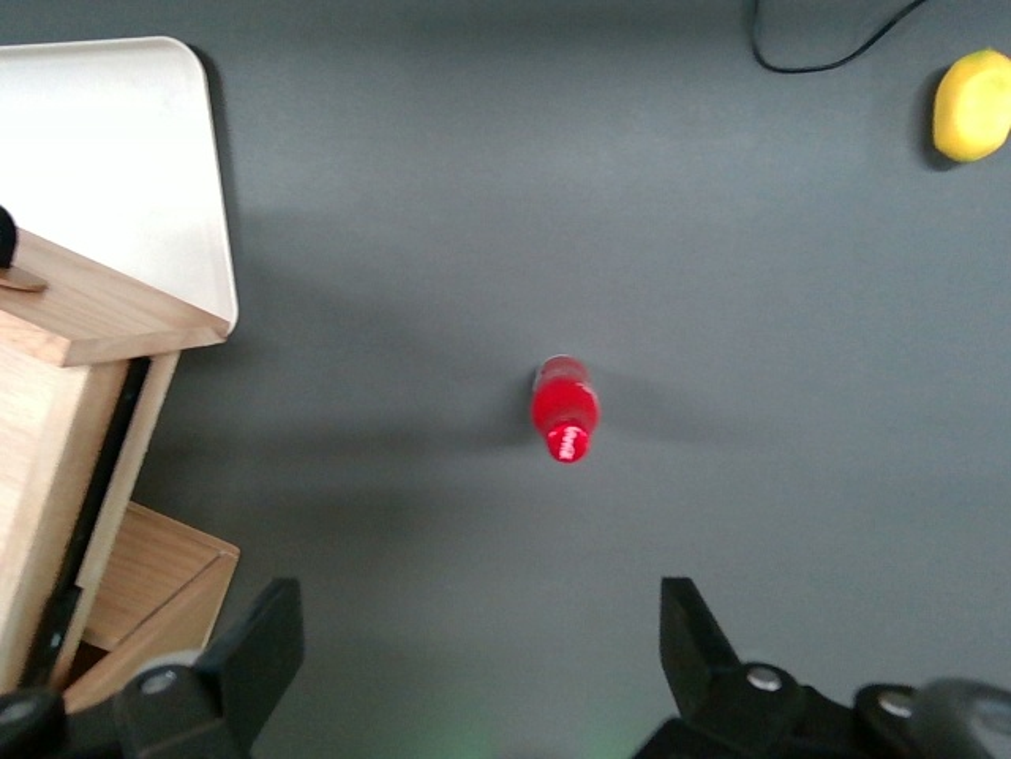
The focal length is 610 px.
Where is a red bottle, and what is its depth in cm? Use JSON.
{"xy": [566, 407], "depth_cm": 43.3}
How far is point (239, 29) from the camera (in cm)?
52.6
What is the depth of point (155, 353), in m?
0.360
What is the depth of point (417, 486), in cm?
60.7
